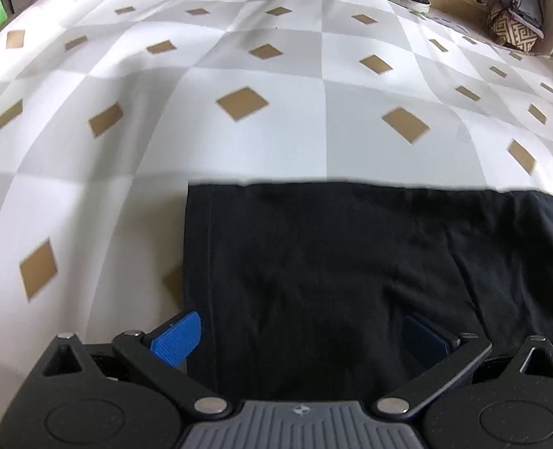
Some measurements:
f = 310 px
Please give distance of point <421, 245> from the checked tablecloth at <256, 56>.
Straight line: 35.8 cm.
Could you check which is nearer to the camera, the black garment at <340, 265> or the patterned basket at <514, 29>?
That would be the black garment.
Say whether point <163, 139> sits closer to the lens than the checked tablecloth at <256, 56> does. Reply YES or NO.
YES
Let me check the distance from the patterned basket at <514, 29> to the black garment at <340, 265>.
Straight line: 197.0 cm.
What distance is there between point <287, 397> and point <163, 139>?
Straight line: 24.1 cm.
